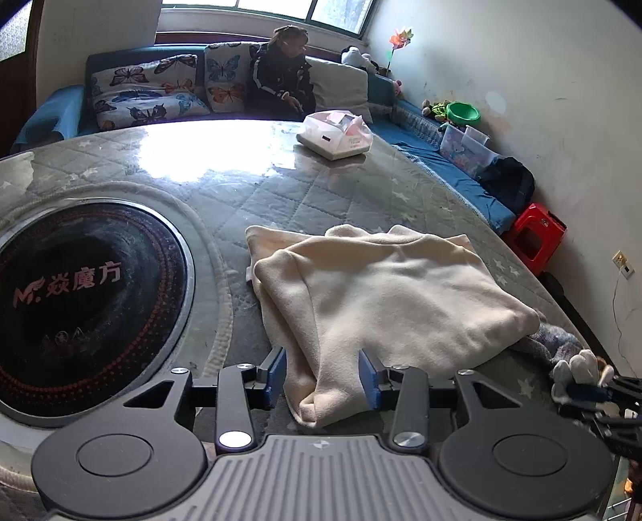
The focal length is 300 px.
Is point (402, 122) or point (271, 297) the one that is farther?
point (402, 122)

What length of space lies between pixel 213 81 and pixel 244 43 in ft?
1.001

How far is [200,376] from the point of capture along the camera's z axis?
16.8 centimetres

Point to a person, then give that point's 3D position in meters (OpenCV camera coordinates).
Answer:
(283, 76), at (-0.217, -1.134, 1.345)

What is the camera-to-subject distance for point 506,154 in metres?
1.703

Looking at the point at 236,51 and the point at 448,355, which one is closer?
the point at 448,355

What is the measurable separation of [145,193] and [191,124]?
0.233 meters

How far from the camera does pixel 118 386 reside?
148 mm

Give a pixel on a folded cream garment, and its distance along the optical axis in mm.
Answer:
(385,296), 230 mm

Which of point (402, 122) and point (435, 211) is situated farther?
point (402, 122)

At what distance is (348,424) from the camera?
177 mm

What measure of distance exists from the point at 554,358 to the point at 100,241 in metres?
0.484

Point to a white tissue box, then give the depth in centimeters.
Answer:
[335,134], 42.7 centimeters

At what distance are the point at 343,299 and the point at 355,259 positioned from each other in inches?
1.80

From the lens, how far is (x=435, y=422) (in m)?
0.190

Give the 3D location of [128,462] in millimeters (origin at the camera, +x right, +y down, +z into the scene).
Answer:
(-40, 37, 44)

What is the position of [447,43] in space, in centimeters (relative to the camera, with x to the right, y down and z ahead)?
(102.6, -197.8, 170.6)

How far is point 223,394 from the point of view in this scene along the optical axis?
0.082 m

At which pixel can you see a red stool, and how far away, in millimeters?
(535, 236), 1483 millimeters

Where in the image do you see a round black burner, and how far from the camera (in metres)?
(80, 296), 0.177 metres

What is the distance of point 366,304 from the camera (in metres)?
0.221

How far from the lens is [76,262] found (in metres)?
0.194
